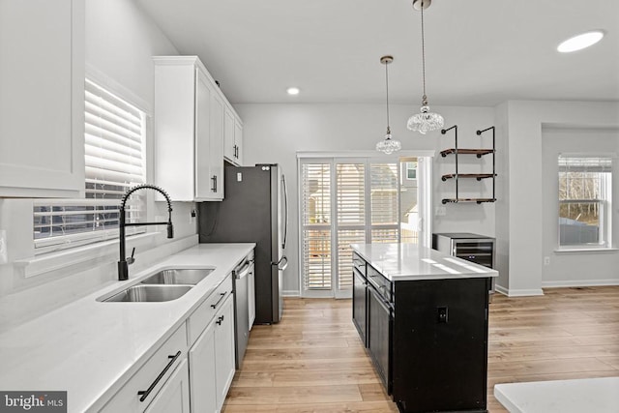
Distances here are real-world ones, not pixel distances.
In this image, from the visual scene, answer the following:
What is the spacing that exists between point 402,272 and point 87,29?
7.44 ft

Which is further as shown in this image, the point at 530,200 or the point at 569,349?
the point at 530,200

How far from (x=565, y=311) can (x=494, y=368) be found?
6.55 feet

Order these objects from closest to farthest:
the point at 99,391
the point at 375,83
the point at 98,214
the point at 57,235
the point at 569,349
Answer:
the point at 99,391 → the point at 57,235 → the point at 98,214 → the point at 569,349 → the point at 375,83

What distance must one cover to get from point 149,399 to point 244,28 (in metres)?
2.60

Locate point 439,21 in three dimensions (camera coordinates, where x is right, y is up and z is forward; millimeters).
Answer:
(1032, 1466, 2439)

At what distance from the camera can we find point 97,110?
1759mm

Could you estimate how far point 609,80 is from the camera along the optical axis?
3.69 m

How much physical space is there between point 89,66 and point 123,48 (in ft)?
1.52

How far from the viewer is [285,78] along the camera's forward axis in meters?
3.56

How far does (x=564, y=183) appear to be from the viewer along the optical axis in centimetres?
478

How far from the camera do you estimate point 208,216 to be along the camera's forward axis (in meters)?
3.43

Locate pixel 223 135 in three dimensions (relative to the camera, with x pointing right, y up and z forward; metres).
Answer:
(-0.91, 0.75, 3.27)

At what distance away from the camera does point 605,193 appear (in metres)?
4.81

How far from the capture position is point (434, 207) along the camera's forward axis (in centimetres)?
450

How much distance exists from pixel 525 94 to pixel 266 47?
138 inches

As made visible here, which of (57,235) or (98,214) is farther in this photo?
(98,214)

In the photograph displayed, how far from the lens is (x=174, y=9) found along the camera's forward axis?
2273 mm

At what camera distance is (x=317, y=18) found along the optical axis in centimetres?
239

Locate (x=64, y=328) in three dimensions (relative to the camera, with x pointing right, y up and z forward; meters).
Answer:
(-0.89, -0.44, 1.11)

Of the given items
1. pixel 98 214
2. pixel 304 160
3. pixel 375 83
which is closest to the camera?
pixel 98 214

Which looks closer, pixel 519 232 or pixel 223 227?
pixel 223 227

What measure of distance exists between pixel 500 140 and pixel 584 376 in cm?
317
